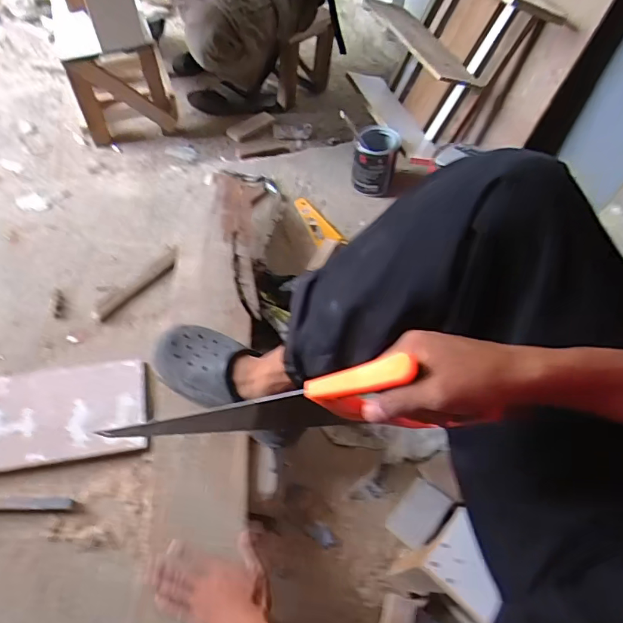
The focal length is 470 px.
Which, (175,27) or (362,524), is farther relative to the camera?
(175,27)

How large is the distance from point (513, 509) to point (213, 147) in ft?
3.811

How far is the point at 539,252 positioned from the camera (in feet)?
1.335

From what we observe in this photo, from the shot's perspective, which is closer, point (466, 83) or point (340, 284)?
point (340, 284)

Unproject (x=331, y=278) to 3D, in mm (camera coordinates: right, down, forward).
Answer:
(23, -41, 588)

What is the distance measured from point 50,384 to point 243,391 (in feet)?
1.307

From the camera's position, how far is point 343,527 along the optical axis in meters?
0.746

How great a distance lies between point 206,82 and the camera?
1.445 meters

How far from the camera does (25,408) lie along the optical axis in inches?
30.51

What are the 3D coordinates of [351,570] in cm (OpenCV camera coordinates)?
(5.9, 39.2, 70.7)

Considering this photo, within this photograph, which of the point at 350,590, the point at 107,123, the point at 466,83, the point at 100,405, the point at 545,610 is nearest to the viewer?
the point at 545,610

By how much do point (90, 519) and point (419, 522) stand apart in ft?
1.695

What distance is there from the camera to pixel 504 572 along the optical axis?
457mm

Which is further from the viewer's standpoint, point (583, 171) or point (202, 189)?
point (583, 171)

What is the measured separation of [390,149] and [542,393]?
89.8 cm

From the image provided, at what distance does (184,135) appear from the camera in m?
1.345

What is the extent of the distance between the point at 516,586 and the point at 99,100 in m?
1.327

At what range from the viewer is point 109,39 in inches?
41.23

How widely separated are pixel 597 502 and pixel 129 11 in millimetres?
1188

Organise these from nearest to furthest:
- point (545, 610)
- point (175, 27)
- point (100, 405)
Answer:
point (545, 610) → point (100, 405) → point (175, 27)

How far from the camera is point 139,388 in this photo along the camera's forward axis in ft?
2.725

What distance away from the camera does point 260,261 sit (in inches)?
40.37

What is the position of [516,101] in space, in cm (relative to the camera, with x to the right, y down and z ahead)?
(46.3, -47.7, 112.7)
